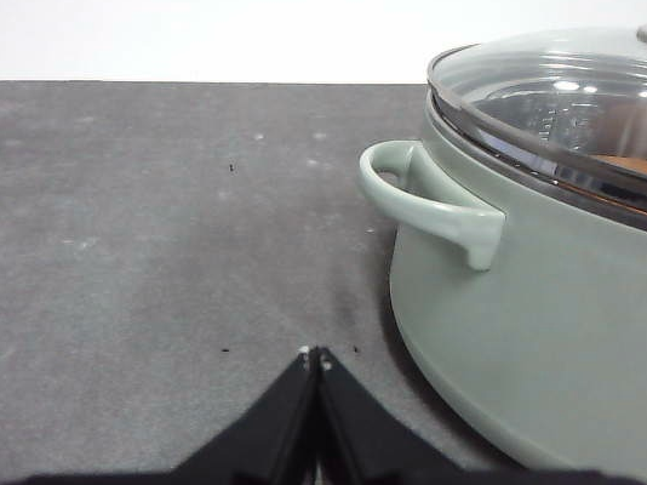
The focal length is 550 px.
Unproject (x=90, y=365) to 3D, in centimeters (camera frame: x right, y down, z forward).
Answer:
(-12.3, 6.5, 28.9)

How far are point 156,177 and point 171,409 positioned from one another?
266mm

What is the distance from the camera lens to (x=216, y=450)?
0.084m

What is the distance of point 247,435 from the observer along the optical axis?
8.8 centimetres

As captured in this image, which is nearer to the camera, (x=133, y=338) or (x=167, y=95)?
(x=133, y=338)

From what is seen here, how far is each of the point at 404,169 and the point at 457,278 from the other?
0.197 feet

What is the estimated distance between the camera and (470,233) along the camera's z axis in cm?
20.1

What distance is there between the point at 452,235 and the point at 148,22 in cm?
62.2

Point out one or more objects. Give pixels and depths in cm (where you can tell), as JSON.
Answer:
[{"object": "lid", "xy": [573, 103], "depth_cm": 33.0}, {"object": "pot", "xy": [549, 315], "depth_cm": 19.6}, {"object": "potato", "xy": [643, 170]}]

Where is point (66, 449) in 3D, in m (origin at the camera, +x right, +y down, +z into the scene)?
(-0.116, 0.093, 0.245)

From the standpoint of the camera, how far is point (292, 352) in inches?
11.99

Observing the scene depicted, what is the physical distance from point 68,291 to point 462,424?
0.802ft

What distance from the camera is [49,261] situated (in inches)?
14.42

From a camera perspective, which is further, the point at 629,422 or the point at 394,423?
the point at 629,422

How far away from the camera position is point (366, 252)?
0.392m

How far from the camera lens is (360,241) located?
0.404 meters

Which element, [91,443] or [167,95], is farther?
[167,95]

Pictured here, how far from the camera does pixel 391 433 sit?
0.290 ft
